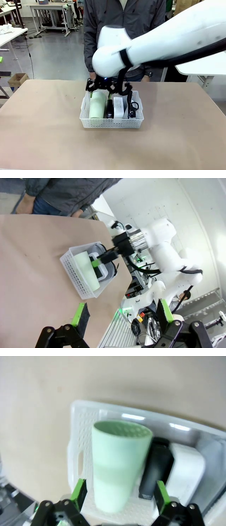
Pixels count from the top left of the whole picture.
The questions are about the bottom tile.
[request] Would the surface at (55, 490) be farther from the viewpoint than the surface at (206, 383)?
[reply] yes
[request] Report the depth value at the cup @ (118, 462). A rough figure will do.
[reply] 15 cm
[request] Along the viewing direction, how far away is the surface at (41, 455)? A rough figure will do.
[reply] 34 cm
